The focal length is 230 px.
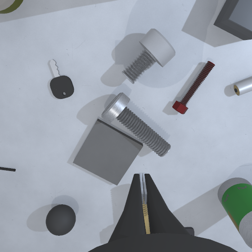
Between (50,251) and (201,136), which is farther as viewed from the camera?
(50,251)

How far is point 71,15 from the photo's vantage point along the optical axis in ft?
0.83

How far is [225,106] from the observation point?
28.1 centimetres

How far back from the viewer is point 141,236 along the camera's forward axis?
6.0 centimetres

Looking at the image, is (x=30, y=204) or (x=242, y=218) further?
(x=30, y=204)

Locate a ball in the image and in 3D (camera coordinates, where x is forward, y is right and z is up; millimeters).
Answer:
(61,219), at (293, -84, -122)

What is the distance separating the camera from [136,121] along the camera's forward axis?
0.858 feet

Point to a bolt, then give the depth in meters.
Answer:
(135, 124), 0.261 meters

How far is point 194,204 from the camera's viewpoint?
12.74 inches

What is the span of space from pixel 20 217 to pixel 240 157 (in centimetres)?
32.5

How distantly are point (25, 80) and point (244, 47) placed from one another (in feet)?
0.86

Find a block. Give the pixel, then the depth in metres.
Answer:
(236,18), 0.214 metres

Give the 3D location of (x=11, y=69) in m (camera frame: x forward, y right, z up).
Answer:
(0.271, -0.137, 0.067)

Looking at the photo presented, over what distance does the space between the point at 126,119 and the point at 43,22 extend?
14.4 cm

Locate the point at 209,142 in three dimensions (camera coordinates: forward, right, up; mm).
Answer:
(295, 110, -22)

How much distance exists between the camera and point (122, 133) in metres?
0.29

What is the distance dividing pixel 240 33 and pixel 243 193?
18.5cm

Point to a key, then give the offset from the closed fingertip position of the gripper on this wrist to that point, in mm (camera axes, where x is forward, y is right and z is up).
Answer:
[60,83], offset (117, -89, 86)

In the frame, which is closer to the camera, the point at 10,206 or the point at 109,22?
the point at 109,22

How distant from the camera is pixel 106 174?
30.1cm

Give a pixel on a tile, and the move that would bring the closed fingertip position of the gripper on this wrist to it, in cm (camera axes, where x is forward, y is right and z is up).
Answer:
(107, 152), offset (13.8, -3.4, 0.1)

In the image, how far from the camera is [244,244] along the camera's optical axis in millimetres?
344
